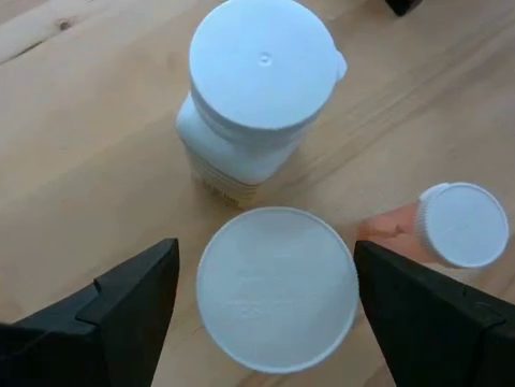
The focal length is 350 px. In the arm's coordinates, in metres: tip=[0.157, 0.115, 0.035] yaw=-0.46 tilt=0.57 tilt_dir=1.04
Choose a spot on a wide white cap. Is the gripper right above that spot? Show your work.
Wide white cap: pixel (277, 284)
Spot straight below the gripper: (273, 256)
Offset right in the picture ≈ -0.001 m
Offset up in the picture ≈ -0.007 m
Picture right, in the arm's axes = (cos(yaw), sin(yaw)) = (cos(-0.46), sin(-0.46)) = (0.896, -0.444)
Picture up, in the arm's axes = (-sin(yaw), cos(yaw)) = (0.444, 0.896)
Move = offset right × picture right + offset up × picture up = -0.001 × (0.896, -0.444) + (-0.007) × (0.444, 0.896) = (-0.004, -0.006) m
New position = tip + move = (0.157, 0.115) + (-0.004, -0.006) = (0.153, 0.109) m
Distance to move = √((-0.004)² + (-0.006)²) = 0.007 m
Lined up (within 0.02 m)? 0.007 < 0.02, so yes
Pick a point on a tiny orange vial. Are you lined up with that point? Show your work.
Tiny orange vial: pixel (461, 225)
Spot straight below the gripper: (273, 256)
Offset right in the picture ≈ 0.056 m
Offset up in the picture ≈ 0.009 m
Picture right, in the arm's axes = (cos(yaw), sin(yaw)) = (cos(-0.46), sin(-0.46)) = (0.896, -0.444)
Picture up, in the arm's axes = (-sin(yaw), cos(yaw)) = (0.444, 0.896)
Move = offset right × picture right + offset up × picture up = 0.056 × (0.896, -0.444) + 0.009 × (0.444, 0.896) = (0.054, -0.017) m
New position = tip + move = (0.157, 0.115) + (0.054, -0.017) = (0.211, 0.098) m
Distance to move = √(0.054² + (-0.017)²) = 0.057 m
Lined up (within 0.02 m)? 0.057 ≥ 0.02, so no
